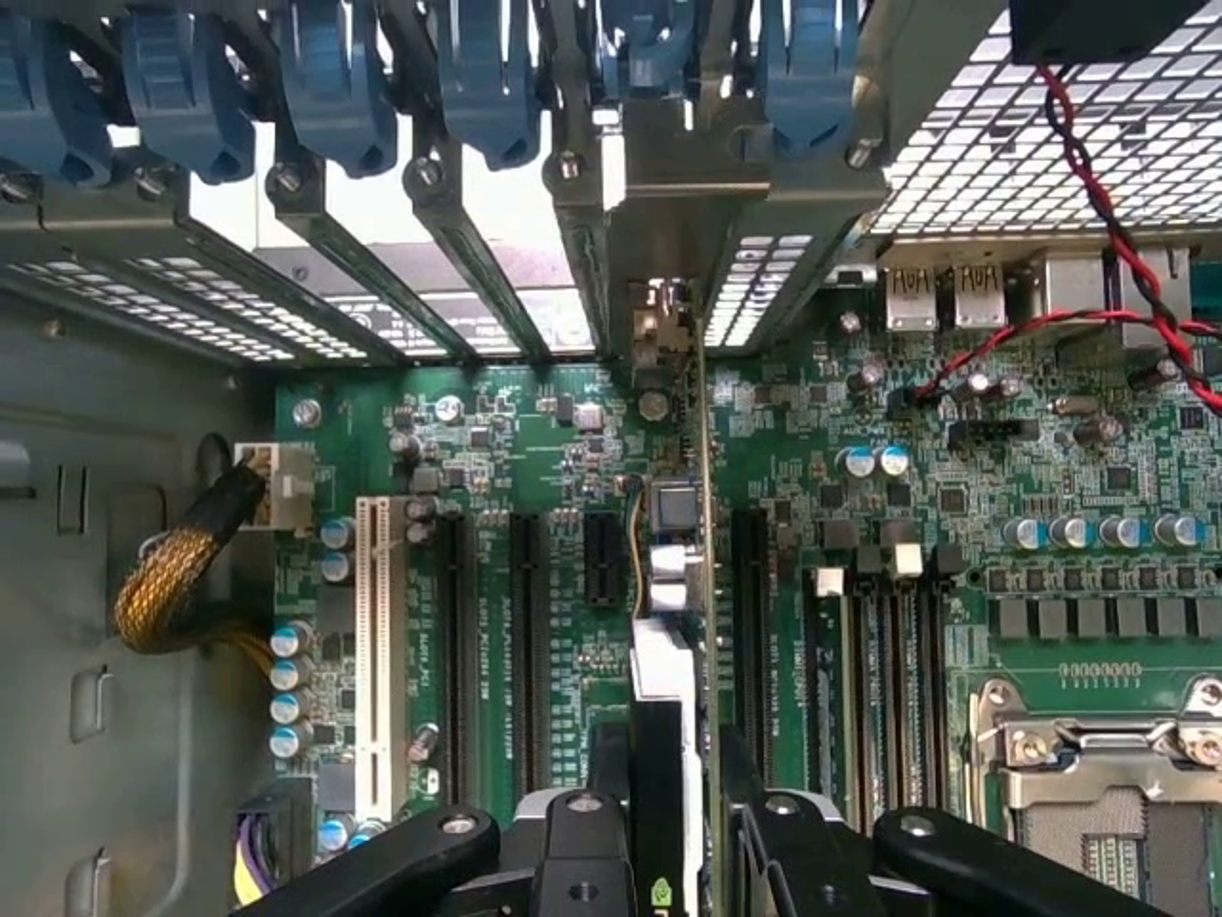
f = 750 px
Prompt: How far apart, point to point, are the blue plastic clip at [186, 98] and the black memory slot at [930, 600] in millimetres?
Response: 196

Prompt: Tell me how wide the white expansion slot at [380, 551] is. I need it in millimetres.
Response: 13

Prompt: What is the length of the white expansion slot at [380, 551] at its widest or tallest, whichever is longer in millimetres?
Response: 85

